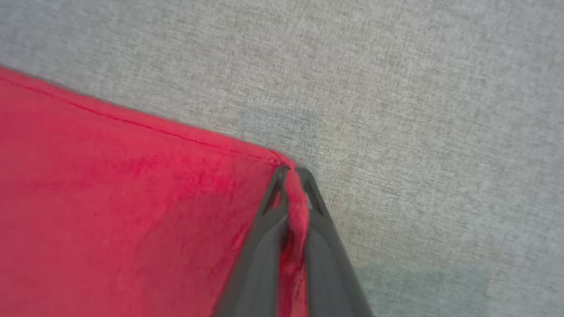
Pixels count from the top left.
A straight line from the surface at (482, 201) to the surface at (427, 13) would be 81 mm long.
The distance from the camera to the surface at (320, 181) is 106 mm.
From where the picture was taken, the surface at (370, 195) is about 107 mm away.
The camera is separated from the surface at (482, 201) by 107 mm.
The surface at (190, 115) appears at a camera distance of 105 mm.
The camera is separated from the surface at (427, 13) by 105 mm.
A straight line from the surface at (320, 181) to the surface at (370, 195) would be 21 mm long.
The camera sees the surface at (541, 133) at a depth of 107 mm.
